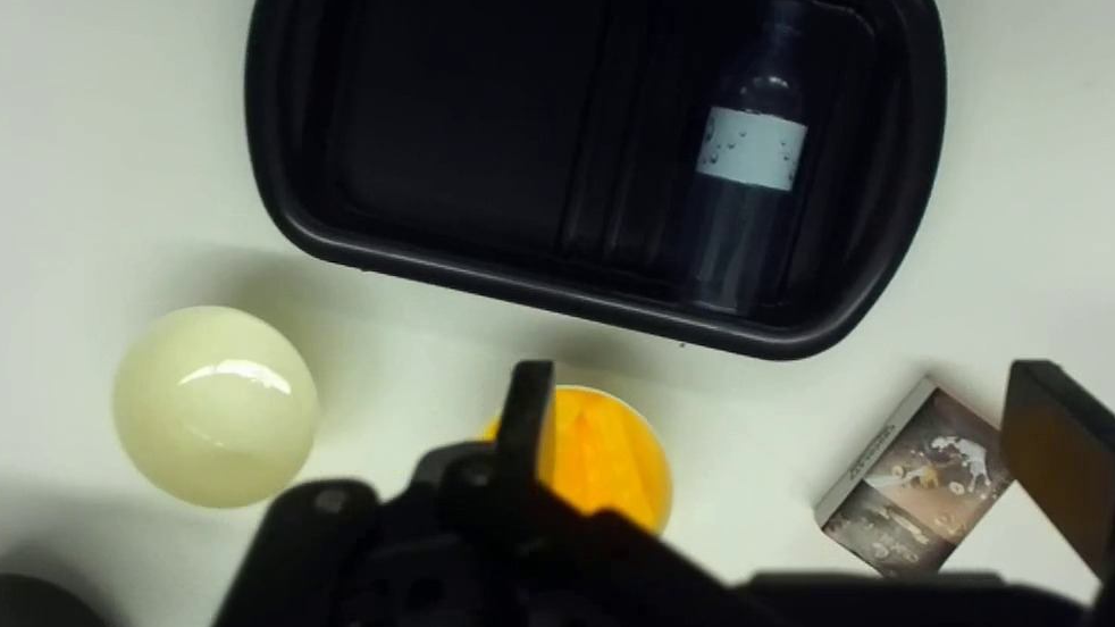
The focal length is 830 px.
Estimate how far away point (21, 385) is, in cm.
36.7
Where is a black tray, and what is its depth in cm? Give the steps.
Location: (506, 19)
Edges: (251, 29), (931, 179)
Size in the image = √((931 - 251)² + (179 - 29)²) = 696 px
Actual size ≈ 25.6 cm
Distance from the camera = focal length × actual size / size in the image = 830 × 25.6 / 696 = 30.5 cm
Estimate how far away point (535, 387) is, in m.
0.143
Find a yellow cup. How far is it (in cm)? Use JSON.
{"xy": [613, 474], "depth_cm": 31.5}
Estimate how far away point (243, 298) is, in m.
0.356
